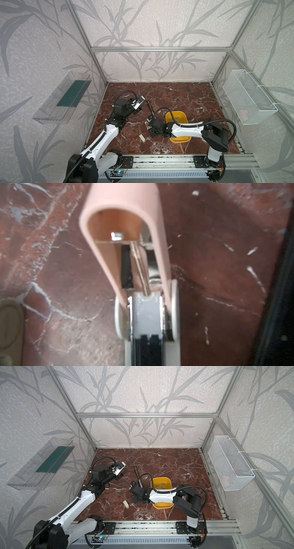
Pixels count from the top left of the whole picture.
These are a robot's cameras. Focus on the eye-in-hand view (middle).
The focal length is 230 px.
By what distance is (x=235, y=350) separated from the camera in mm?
121

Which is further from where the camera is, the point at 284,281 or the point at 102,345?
the point at 102,345

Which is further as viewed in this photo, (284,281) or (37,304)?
(37,304)

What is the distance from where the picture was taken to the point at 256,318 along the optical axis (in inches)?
4.70

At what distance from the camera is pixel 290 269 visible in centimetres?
10.9

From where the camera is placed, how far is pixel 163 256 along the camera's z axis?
0.255ft

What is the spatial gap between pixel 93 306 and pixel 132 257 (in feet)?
0.183

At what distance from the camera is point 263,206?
0.392 feet

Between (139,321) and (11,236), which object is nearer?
(139,321)

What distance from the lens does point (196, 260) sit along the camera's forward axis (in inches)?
4.93

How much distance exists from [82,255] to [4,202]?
0.199 feet

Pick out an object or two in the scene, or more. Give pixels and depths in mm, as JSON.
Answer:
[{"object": "pink stapler", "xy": [151, 354], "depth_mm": 112}]

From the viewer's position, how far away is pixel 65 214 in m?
0.140

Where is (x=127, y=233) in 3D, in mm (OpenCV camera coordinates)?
(-5, -11, 68)

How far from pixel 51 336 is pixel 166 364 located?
2.63 inches

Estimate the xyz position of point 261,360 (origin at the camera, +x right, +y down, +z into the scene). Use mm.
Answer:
(54, 37, 111)

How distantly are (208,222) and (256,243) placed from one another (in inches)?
1.07

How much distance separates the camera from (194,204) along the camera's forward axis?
4.96 inches
